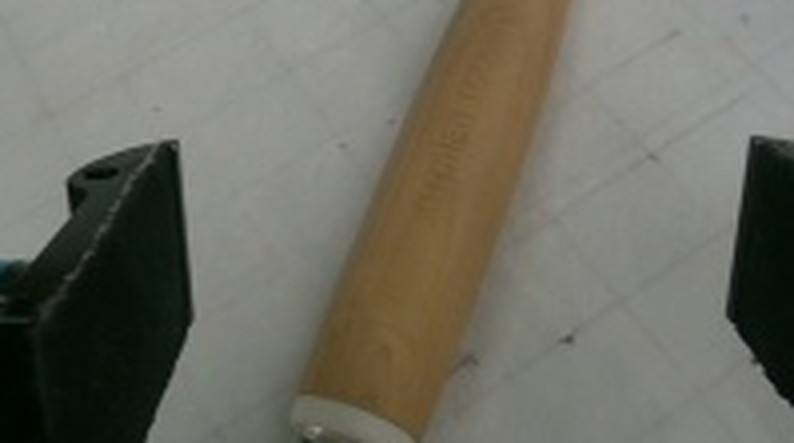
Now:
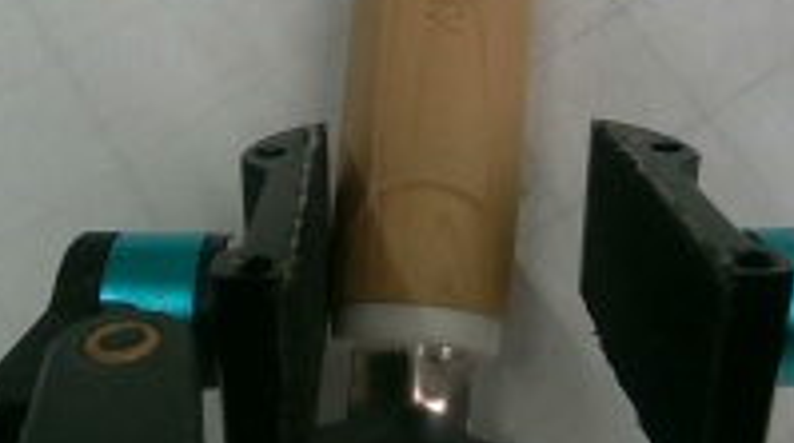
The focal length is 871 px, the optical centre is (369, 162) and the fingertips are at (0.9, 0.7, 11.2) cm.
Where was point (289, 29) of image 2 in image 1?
[298, 236]
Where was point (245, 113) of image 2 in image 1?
[262, 302]
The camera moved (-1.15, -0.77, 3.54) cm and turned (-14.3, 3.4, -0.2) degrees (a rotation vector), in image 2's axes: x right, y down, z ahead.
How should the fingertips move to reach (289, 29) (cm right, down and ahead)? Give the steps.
Match in image 1: (298, 236)
Lens distortion: small
Corrected for the turn = (298, 236) rotated by (14.3, -3.4, 0.2) degrees = (245, 16)
Disparity in x = 245 − 289 = -44 px
Pixels from centre = 245 − 369 = -124 px
Depth = (focal length × move right − pixels from centre × move ahead) / disparity = (871 × (-1.15) − (-124) × 3.54) / (-44) = (-1001.65 − (-438.96)) / (-44) = -562.69 / (-44) = 12.8 cm
Right of the camera = (x − centre x) × depth / focal length = (289 − 369) × 12.8 / 871 = -1.2 cm
Down from the camera = (y − centre y) × depth / focal length = (29 − 162) × 12.8 / 871 = -2.0 cm
Offset = (right, down, depth) − fingertips = (-1.2, -2.0, 12.8) − (0.9, 0.7, 11.2) = (-2.1, -2.7, 1.6) cm
Is that point where the fingertips would close? no
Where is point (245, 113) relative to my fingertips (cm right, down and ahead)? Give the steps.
Match in image 1: (262, 302)
Lens distortion: small
Corrected for the turn = (262, 302) rotated by (14.3, -3.4, 0.2) degrees = (210, 83)
Disparity in x = 210 − 245 = -35 px
Pixels from centre = 210 − 369 = -159 px
Depth = (focal length × move right − pixels from centre × move ahead) / disparity = (871 × (-1.15) − (-159) × 3.54) / (-35) = (-1001.65 − (-562.86)) / (-35) = -438.79 / (-35) = 12.5 cm
Right of the camera = (x − centre x) × depth / focal length = (245 − 369) × 12.5 / 871 = -1.8 cm
Down from the camera = (y − centre y) × depth / focal length = (113 − 162) × 12.5 / 871 = -0.7 cm
Offset = (right, down, depth) − fingertips = (-1.8, -0.7, 12.5) − (0.9, 0.7, 11.2) = (-2.7, -1.4, 1.3) cm
Is that point where the fingertips would close? no
